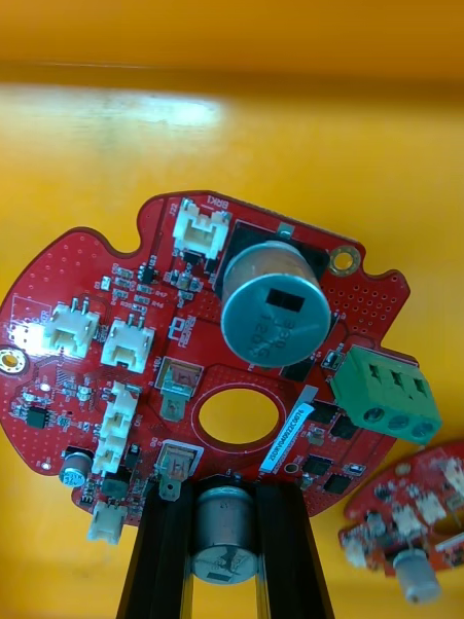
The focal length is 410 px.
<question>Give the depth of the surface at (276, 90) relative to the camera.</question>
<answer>12.2cm.</answer>
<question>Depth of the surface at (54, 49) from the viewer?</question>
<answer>11.7cm.</answer>
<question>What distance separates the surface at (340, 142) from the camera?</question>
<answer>12.7cm.</answer>
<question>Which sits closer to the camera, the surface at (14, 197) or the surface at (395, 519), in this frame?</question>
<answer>The surface at (14, 197).</answer>
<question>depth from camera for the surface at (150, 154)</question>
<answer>13.0cm.</answer>
